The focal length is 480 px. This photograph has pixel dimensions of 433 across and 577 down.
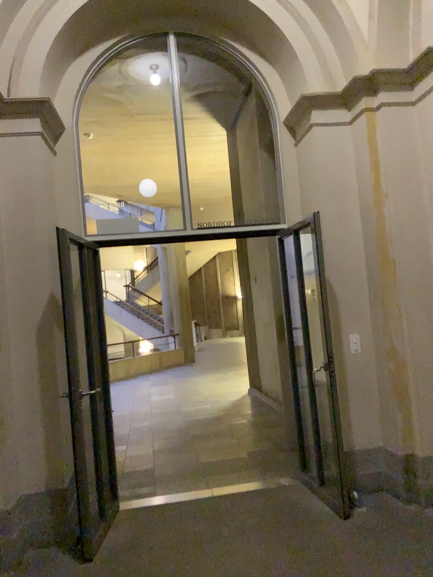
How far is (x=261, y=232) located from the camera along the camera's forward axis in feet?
13.0

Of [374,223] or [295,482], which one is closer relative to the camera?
[374,223]

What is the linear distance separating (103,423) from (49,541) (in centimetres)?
83

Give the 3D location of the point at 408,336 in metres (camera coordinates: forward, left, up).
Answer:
(3.45, -1.38, -0.38)

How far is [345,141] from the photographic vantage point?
3.77 m

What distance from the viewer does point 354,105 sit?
146 inches

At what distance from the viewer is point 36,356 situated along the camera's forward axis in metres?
3.40

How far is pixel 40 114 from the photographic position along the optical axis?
11.5 ft

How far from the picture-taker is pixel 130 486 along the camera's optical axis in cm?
411

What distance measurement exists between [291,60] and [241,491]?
3.49 metres

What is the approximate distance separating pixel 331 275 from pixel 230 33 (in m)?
2.34

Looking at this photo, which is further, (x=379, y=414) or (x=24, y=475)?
(x=379, y=414)

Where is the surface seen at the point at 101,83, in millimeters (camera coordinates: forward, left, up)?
(4797, 1137, 1983)

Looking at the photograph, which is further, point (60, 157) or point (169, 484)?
point (169, 484)

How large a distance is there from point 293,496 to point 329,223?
6.96ft

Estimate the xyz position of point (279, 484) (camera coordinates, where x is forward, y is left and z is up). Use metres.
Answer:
(3.89, -0.52, -1.64)

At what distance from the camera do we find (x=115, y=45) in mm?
4129

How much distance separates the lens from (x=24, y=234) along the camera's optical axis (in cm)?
346

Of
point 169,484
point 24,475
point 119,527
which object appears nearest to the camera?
point 24,475

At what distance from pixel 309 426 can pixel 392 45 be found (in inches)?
119

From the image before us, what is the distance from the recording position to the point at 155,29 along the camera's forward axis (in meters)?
4.25

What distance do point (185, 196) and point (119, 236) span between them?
0.65 m

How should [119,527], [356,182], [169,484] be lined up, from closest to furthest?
[119,527]
[356,182]
[169,484]
